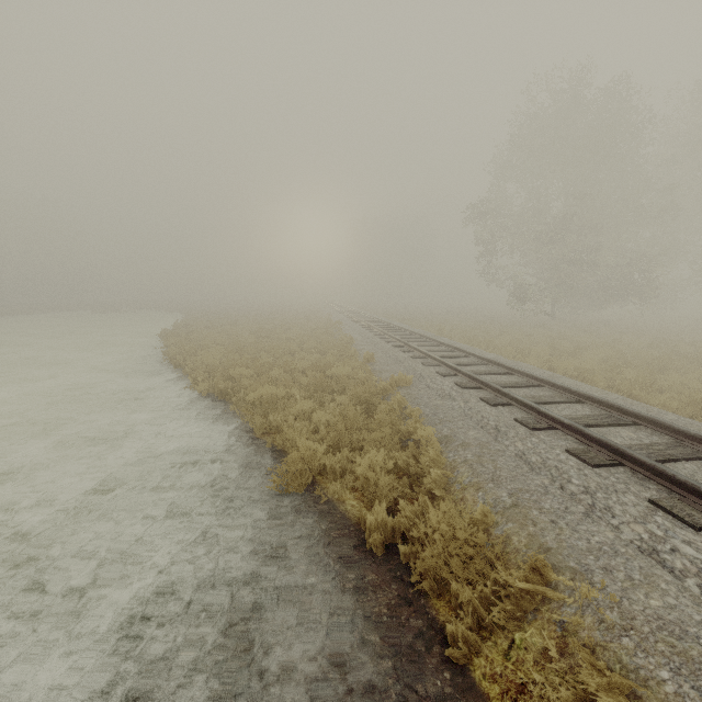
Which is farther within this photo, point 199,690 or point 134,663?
point 134,663

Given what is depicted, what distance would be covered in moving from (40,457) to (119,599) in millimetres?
4772

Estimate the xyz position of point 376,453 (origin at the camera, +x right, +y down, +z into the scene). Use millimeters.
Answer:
(374, 1487, 5090)

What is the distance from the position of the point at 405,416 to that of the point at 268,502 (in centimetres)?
329

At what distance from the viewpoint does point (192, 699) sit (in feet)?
8.83

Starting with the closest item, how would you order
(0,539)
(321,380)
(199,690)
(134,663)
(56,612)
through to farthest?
(199,690) < (134,663) < (56,612) < (0,539) < (321,380)

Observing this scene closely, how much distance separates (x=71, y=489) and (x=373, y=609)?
17.1 ft

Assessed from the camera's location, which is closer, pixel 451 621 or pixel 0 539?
pixel 451 621

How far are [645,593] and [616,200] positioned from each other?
3127 cm

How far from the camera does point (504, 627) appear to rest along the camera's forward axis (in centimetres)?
300

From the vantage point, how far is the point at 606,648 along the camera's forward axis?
2.51m

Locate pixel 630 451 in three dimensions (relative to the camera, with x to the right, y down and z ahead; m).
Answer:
(3.59, 1.29, 4.51)

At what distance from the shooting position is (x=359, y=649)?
117 inches

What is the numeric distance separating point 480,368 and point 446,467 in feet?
19.5

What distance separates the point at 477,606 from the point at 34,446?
8656mm

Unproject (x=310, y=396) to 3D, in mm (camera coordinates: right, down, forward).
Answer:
(-1013, 1152, 8883)

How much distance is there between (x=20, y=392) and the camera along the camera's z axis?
438 inches

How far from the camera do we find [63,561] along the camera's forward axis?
4133 mm

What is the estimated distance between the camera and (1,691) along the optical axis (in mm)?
2795

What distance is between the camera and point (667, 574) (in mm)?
3033

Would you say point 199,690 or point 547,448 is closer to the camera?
point 199,690

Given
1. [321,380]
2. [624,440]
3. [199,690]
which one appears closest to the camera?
[199,690]

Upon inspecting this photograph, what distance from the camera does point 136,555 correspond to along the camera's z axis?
418 centimetres
